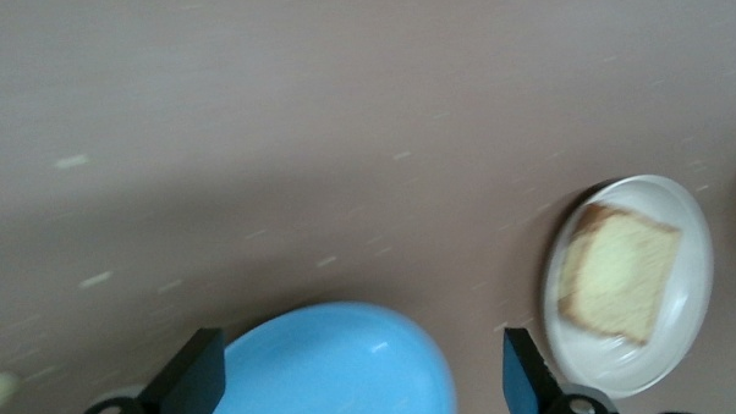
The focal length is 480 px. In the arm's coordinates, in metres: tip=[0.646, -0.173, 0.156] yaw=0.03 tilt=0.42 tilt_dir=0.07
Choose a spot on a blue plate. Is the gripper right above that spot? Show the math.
Blue plate: pixel (349, 374)
Going straight down, the gripper lands at: (278, 236)
Error right in the picture ≈ 0.045 m
Error up in the picture ≈ -0.104 m
Picture right, in the arm's axes = (cos(yaw), sin(yaw)) = (cos(0.03), sin(0.03)) = (1.000, 0.030)
Picture up, in the arm's axes = (-sin(yaw), cos(yaw)) = (-0.030, 1.000)
Move = error right * picture right + error up * picture up = 0.045 * (1.000, 0.030) + (-0.104) * (-0.030, 1.000) = (0.048, -0.103) m
Goal = tip + move = (0.646, -0.173) + (0.048, -0.103) = (0.694, -0.276) m
Length of the move = sqrt(0.048^2 + (-0.103)^2) = 0.114 m
Lined up (within 0.02 m)? 0.114 >= 0.02, so no
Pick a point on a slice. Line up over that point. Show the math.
Slice: pixel (620, 254)
Going straight down, the gripper lands at: (278, 236)
Error right in the picture ≈ 0.292 m
Error up in the picture ≈ -0.044 m
Picture right, in the arm's axes = (cos(yaw), sin(yaw)) = (cos(0.03), sin(0.03)) = (1.000, 0.030)
Picture up, in the arm's axes = (-sin(yaw), cos(yaw)) = (-0.030, 1.000)
Move = error right * picture right + error up * picture up = 0.292 * (1.000, 0.030) + (-0.044) * (-0.030, 1.000) = (0.293, -0.035) m
Goal = tip + move = (0.646, -0.173) + (0.293, -0.035) = (0.939, -0.208) m
Length of the move = sqrt(0.293^2 + (-0.035)^2) = 0.295 m
Lined up before the move (within 0.02 m)? 0.295 >= 0.02, so no
